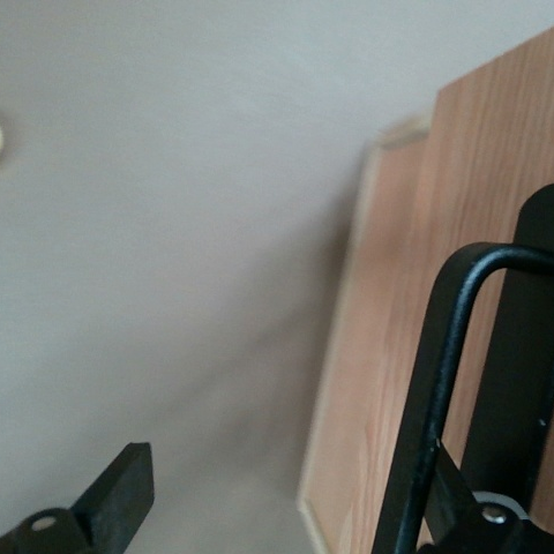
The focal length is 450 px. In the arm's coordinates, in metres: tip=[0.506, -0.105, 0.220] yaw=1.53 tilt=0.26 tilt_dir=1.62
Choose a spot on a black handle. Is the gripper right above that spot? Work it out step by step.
Black handle: at (449, 381)
Spot straight below the gripper: (231, 312)
Gap right in the picture ≈ 0.040 m
Gap up in the picture ≈ 0.030 m (measured parallel to the ground, though from here the point appears below the landing spot)
Picture right, in the arm's axes = (cos(yaw), sin(yaw)) = (cos(1.53), sin(1.53)) = (0.041, 0.999)
Picture up, in the arm's axes = (-sin(yaw), cos(yaw)) = (-0.999, 0.041)
Move = gap right · picture right + gap up · picture up = 0.040 · (0.041, 0.999) + 0.030 · (-0.999, 0.041) = (-0.028, 0.041) m
Target = tip + move = (0.506, -0.105) + (-0.028, 0.041) = (0.478, -0.064) m
Distance to move = √((-0.028)² + 0.041²) = 0.050 m
Lined up (within 0.02 m)? 0.050 ≥ 0.02, so no
